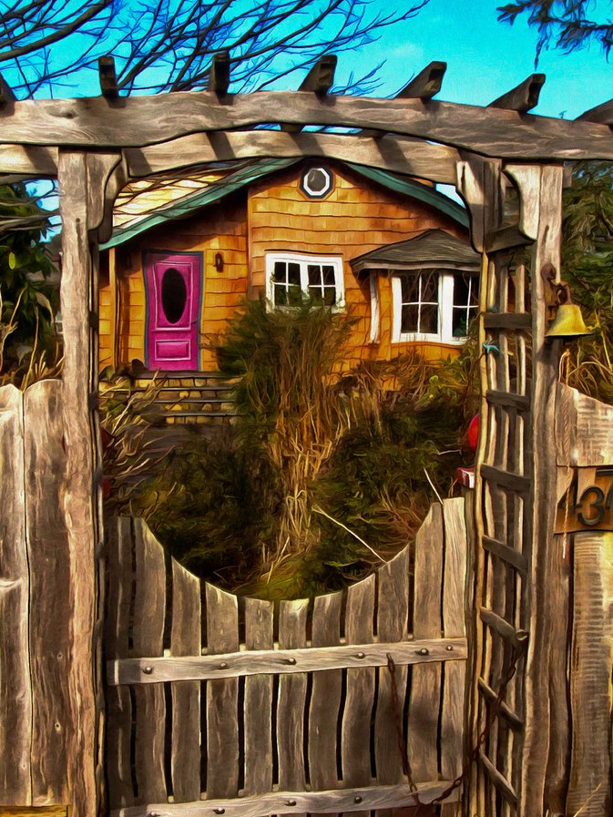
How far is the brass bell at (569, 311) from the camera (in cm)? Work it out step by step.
Edges: (566, 282), (566, 339)
Real size ~ 20.9 cm
Apparent size = 339 - 282 = 57 px
Focal length ~ 790 px
Depth = focal length * real size / apparent size = 790 * 20.9 / 57 = 289.7 cm
